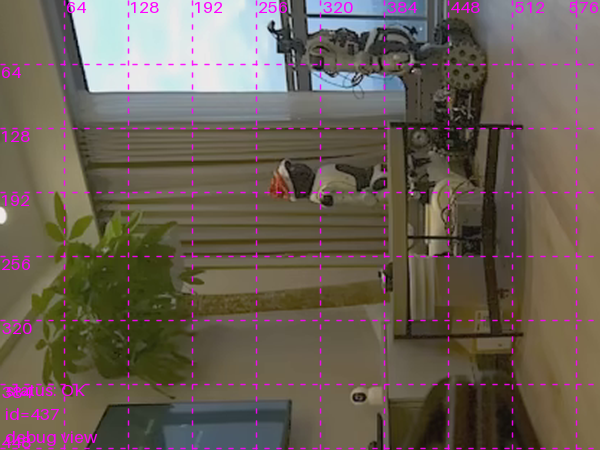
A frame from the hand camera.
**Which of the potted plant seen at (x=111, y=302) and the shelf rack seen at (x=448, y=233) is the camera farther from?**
the potted plant

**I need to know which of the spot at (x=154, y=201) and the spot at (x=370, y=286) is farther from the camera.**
the spot at (x=154, y=201)

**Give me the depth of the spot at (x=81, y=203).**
approximately 4.29 m

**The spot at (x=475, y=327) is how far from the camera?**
approximately 2.40 m

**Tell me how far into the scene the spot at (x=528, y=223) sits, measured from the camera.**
approximately 2.30 m

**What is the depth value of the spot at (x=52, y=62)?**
approximately 3.95 m

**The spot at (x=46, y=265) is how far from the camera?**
approximately 4.43 m

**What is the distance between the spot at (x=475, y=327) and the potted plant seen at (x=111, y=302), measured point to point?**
approximately 1.99 m

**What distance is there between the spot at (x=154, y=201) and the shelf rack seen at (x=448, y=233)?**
approximately 1.86 m

